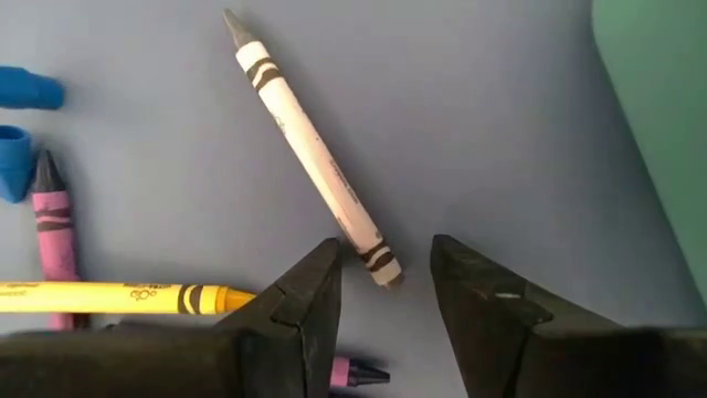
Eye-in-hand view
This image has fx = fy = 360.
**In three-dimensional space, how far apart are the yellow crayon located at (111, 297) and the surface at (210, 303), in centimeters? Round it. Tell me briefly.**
Estimated: 3 cm.

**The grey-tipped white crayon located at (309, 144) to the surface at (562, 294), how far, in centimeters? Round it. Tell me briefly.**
~9 cm

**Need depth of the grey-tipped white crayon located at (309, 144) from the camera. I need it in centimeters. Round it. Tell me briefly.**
10 cm.

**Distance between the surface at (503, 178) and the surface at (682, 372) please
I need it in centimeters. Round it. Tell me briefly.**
Approximately 7 cm.

